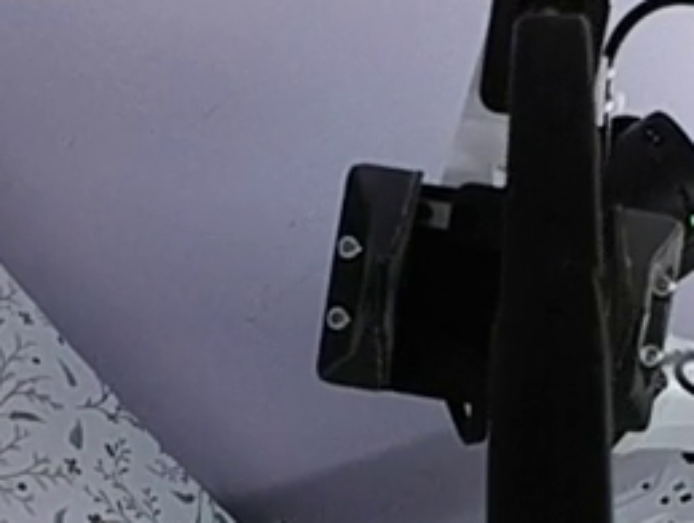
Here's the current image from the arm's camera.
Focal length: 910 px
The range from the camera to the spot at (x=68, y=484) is 58.2 centimetres.
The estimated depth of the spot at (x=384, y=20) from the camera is 67.9 centimetres.
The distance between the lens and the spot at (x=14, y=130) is 70.8 centimetres.
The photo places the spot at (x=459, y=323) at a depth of 28.2 centimetres.
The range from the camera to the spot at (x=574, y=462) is 8.6 centimetres.
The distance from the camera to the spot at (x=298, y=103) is 69.7 centimetres.
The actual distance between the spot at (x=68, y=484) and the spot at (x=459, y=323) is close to 39.4 centimetres.
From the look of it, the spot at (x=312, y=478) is 77.1 centimetres from the camera.
